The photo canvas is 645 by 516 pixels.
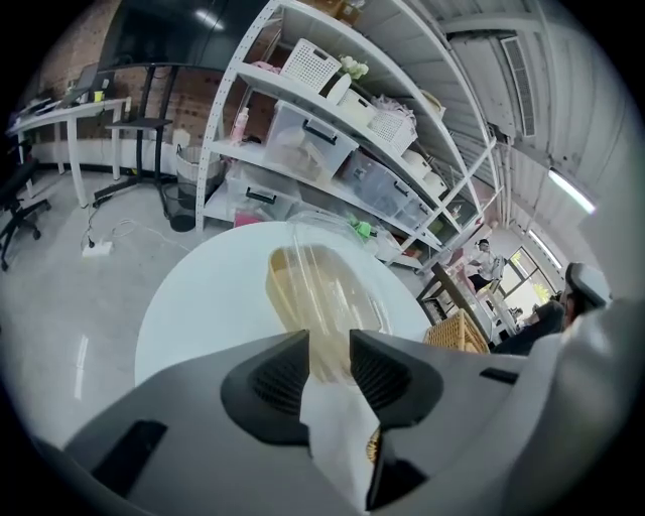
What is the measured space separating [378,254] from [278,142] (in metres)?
1.300

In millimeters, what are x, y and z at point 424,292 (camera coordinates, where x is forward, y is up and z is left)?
(1010, -264, -761)

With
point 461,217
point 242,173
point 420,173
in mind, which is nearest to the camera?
point 242,173

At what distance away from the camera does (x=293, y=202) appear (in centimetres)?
88.4

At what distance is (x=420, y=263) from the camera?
239.0cm

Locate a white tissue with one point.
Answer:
(338, 423)

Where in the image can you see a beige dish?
[323, 287]

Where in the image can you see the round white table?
(202, 302)

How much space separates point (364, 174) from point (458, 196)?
1.962 meters

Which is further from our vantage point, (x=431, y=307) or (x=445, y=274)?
(x=431, y=307)

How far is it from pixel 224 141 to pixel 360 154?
3.391 feet

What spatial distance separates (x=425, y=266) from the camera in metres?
2.313

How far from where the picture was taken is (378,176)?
3.065 feet

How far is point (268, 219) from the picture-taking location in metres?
1.006

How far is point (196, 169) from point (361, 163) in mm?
1222

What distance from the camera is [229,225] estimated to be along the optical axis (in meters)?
1.042

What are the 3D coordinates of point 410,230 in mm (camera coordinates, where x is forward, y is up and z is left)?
(1480, 294, -926)

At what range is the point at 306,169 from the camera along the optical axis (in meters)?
0.718

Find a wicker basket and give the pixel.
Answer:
(456,331)

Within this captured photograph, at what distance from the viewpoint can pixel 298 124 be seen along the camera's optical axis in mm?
519
